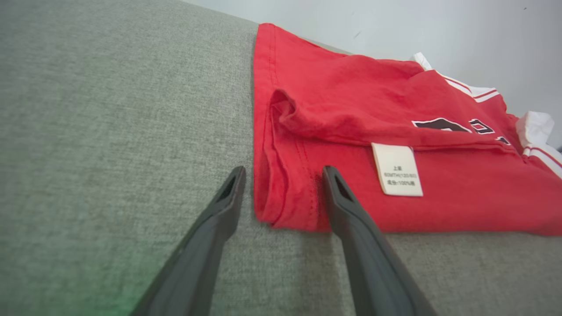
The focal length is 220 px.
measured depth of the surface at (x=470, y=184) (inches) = 5.4
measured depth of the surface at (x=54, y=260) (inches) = 2.5
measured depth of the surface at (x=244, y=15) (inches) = 17.0
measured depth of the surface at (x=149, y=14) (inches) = 7.2
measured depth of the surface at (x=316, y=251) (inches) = 3.6
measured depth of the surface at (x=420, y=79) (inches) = 8.6
